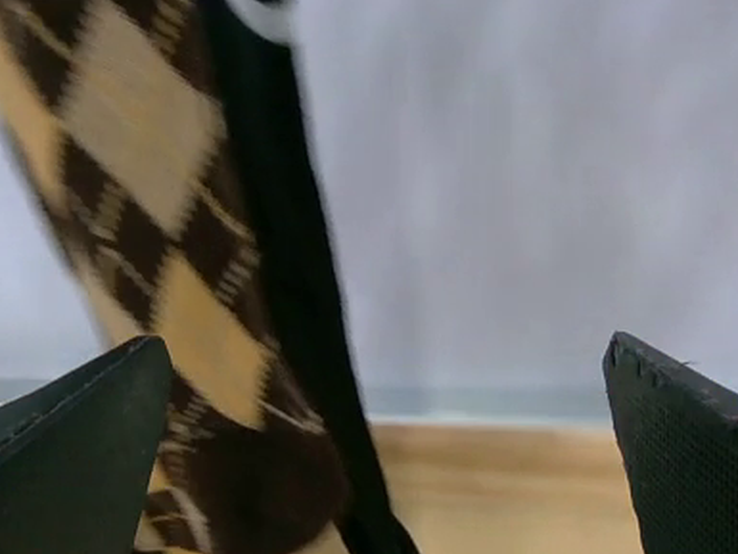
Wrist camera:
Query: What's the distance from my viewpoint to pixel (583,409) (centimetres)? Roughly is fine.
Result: 46 cm from the camera.
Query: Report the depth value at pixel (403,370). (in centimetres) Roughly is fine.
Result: Estimated at 47 cm.
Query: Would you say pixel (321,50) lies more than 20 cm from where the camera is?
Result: yes
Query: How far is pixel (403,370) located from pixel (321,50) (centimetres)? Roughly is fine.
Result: Looks like 21 cm.
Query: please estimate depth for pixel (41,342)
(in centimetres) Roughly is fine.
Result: Close to 50 cm.
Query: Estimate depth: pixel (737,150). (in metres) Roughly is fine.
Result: The depth is 0.36 m.
